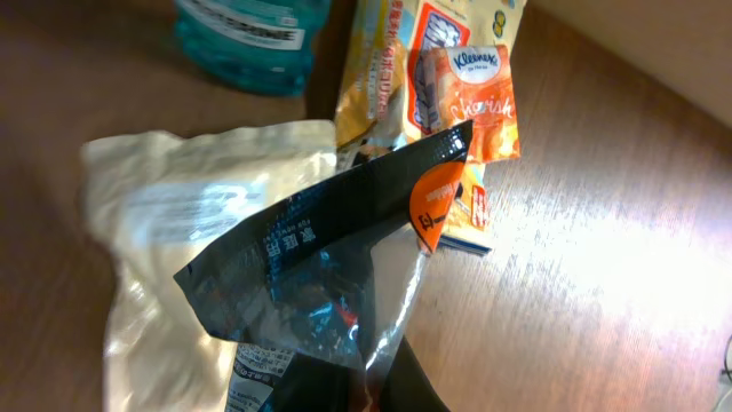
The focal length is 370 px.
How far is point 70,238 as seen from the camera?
0.223 metres

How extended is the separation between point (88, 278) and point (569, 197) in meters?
0.364

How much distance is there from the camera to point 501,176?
303 mm

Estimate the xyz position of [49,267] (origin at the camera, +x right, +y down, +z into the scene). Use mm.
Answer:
(-188, 38, 221)

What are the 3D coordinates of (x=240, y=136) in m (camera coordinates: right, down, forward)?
(-0.075, -0.042, 0.229)

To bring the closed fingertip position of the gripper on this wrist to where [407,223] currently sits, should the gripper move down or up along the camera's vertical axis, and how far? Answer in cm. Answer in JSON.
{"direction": "up", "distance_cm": 3.1}

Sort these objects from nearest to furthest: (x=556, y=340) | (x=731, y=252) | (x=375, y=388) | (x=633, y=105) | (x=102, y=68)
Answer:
(x=375, y=388) < (x=102, y=68) < (x=556, y=340) < (x=633, y=105) < (x=731, y=252)

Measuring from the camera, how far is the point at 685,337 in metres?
0.357

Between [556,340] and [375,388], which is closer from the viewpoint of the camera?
[375,388]

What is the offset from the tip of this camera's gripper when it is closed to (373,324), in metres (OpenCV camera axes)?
(0.002, -0.010, -0.018)

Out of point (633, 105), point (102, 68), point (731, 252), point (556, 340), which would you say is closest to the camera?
point (102, 68)

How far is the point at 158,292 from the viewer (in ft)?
0.660

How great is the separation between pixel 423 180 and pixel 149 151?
0.201m

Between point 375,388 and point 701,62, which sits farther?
point 701,62

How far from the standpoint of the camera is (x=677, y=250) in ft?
1.164

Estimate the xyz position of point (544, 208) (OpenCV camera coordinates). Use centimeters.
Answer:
(15.5, 0.3, 31.4)

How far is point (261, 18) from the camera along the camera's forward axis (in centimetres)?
16.8

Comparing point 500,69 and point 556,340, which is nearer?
point 500,69

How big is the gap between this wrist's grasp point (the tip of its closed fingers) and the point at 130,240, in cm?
16.2

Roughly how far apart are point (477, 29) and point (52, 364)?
0.349 m

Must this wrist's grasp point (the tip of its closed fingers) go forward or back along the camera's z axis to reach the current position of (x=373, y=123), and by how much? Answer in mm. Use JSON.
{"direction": "forward", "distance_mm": 137}

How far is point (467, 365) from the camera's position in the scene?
0.964 ft

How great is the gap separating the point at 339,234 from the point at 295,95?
199mm

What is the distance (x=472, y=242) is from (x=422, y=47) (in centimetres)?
13.4

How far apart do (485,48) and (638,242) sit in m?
0.246

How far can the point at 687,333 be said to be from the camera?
358 millimetres

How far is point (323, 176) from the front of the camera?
0.226 metres
